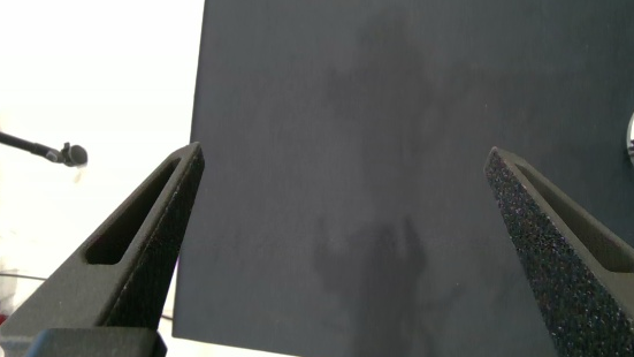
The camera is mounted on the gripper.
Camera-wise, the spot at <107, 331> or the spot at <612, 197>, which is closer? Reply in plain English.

Out of the spot at <107, 331> and the spot at <612, 197>, closest to the camera is the spot at <107, 331>.

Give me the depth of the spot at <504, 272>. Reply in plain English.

The depth of the spot at <504, 272> is 43.4 cm.

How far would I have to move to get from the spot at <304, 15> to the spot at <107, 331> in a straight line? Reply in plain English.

In the real scene, the spot at <304, 15> and the spot at <107, 331> are separated by 49.8 cm, point to point.

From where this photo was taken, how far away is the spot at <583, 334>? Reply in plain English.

The spot at <583, 334> sits 7.9 cm from the camera.

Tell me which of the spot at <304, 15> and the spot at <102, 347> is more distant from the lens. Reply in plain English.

Between the spot at <304, 15> and the spot at <102, 347>, the greater distance from the camera belongs to the spot at <304, 15>.

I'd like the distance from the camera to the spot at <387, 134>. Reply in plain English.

The range from the camera to the spot at <387, 134> is 46.8 cm.

